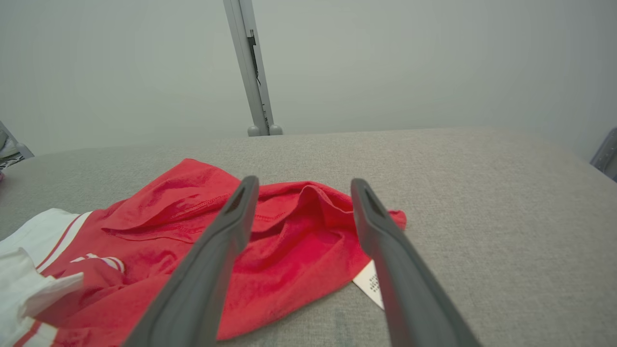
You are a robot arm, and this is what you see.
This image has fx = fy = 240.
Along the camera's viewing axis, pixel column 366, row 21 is 534 mm out.
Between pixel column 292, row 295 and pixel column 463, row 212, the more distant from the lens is pixel column 463, row 212.
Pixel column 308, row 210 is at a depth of 209 mm.
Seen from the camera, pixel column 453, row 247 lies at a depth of 199 mm.
